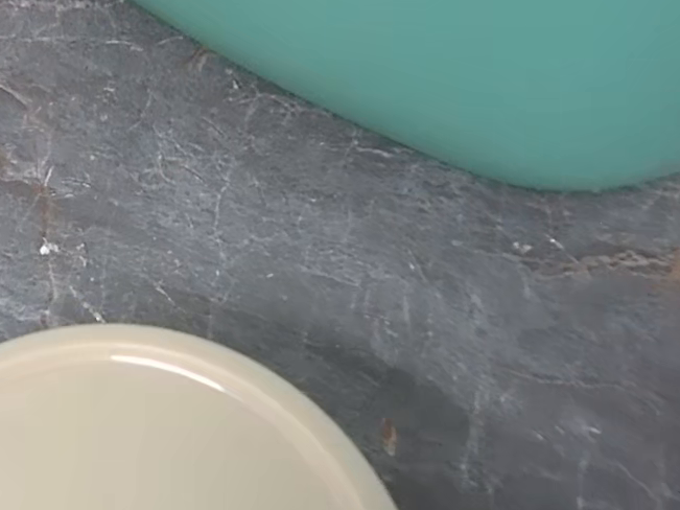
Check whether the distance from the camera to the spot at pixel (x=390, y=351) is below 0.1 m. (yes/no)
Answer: No.
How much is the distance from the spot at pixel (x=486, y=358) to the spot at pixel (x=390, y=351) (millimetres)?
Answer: ~20 mm.
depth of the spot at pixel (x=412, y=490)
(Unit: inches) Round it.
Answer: ~6 in.
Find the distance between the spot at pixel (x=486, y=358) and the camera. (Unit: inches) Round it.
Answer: ~7 in.
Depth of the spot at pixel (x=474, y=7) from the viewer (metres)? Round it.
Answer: ~0.14 m.
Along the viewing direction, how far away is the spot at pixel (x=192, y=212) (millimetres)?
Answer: ~172 mm.
